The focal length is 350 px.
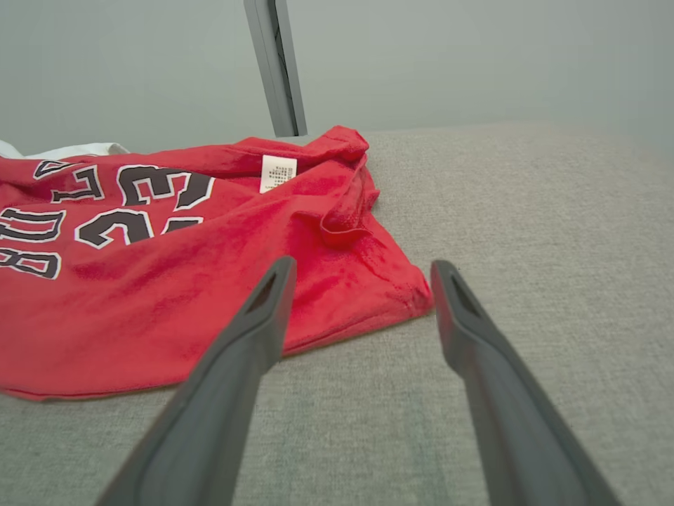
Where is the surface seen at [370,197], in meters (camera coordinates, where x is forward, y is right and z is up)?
(0.234, 0.023, 0.039)

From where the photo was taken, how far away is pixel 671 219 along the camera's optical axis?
211mm

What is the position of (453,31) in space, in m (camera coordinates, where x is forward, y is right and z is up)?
(0.542, 0.191, 0.366)

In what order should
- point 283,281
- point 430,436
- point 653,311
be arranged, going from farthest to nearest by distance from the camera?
1. point 653,311
2. point 430,436
3. point 283,281

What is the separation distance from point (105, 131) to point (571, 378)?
84.5 centimetres

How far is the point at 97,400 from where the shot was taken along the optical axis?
0.528 feet

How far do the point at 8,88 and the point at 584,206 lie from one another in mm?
942

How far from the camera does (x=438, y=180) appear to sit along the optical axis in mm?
269

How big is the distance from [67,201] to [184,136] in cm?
47.0

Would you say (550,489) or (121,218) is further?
(121,218)

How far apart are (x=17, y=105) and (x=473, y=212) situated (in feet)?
2.87

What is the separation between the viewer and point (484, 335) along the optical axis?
0.249 feet

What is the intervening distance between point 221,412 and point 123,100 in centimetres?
76.8

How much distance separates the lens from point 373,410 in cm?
14.4

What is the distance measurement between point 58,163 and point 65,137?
22.22 inches

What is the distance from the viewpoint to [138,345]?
173 mm

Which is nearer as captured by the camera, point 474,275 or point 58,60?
point 474,275

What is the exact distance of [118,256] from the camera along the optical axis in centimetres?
20.6

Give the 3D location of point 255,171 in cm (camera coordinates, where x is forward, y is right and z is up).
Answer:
(27.6, -6.4, 6.5)

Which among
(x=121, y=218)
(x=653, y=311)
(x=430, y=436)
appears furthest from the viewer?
(x=121, y=218)

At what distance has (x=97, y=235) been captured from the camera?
237 mm

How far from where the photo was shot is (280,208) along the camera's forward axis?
206 millimetres

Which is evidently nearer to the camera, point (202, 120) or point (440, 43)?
point (440, 43)
